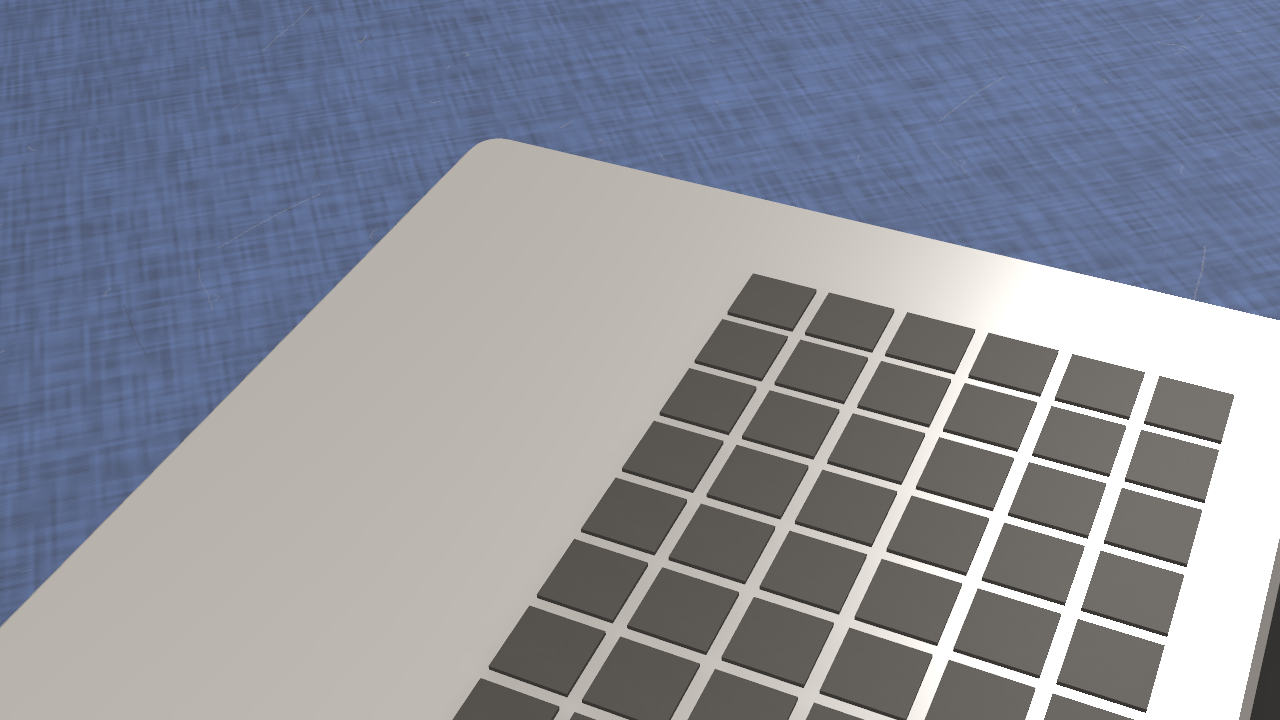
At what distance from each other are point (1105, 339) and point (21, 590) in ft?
0.783

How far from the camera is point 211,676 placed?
300mm

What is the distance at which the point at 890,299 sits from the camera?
0.382 metres

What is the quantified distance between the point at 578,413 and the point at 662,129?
5.35 inches

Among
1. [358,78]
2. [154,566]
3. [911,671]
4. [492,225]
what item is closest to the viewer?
[911,671]

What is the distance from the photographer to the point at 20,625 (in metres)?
0.311

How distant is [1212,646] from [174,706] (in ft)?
0.619

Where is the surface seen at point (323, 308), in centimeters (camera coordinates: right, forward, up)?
(-7.4, 38.4, 1.2)

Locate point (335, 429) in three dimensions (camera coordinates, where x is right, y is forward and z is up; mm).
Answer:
(-65, 352, -15)

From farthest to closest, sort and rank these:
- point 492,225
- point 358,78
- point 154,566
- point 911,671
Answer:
point 358,78, point 492,225, point 154,566, point 911,671

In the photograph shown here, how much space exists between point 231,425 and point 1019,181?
217mm

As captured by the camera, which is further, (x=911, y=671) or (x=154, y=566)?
(x=154, y=566)

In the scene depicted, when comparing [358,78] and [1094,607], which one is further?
[358,78]

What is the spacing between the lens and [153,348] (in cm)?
39.3

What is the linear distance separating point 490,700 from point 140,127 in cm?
24.8

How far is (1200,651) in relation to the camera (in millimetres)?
300

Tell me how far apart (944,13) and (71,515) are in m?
0.305

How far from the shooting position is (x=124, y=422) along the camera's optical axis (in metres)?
0.373

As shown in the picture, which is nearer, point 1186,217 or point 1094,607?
point 1094,607

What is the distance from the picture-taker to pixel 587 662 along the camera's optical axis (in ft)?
0.985

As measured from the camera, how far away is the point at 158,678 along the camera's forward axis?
0.985 feet

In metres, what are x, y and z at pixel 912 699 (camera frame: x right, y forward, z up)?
(0.048, 0.291, -0.060)

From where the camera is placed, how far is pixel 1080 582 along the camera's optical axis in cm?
31.3
